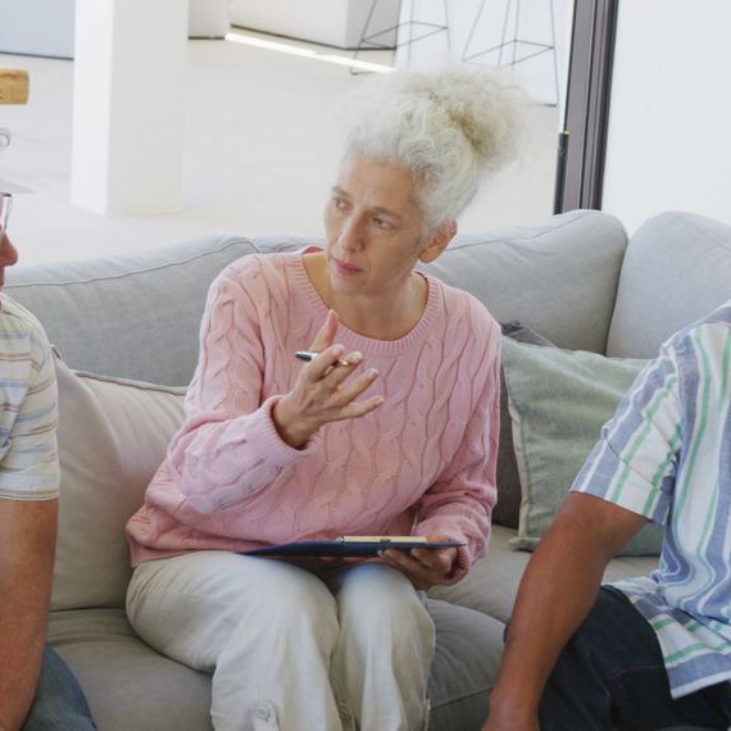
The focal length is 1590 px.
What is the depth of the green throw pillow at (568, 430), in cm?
289.8
